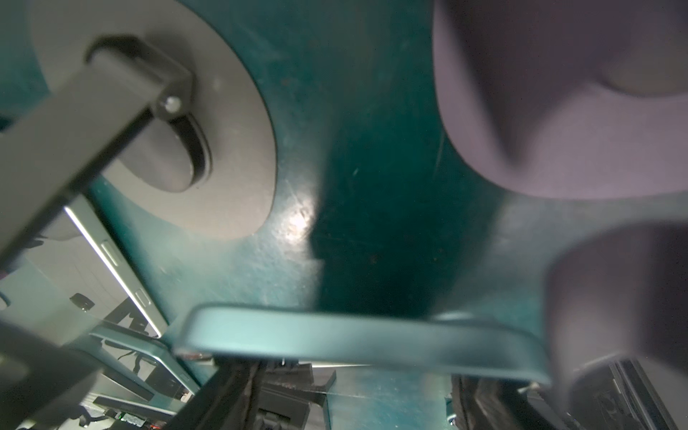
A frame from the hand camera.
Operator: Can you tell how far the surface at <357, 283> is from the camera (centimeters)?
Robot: 10.9 centimeters.
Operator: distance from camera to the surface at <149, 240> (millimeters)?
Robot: 129 millimeters.
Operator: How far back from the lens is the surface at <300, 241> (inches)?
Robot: 4.0 inches.
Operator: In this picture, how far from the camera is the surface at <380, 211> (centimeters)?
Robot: 8.5 centimeters.
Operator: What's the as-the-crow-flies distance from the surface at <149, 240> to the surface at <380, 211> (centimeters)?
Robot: 12.8 centimeters.
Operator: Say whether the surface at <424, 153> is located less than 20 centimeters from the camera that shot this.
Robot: Yep.
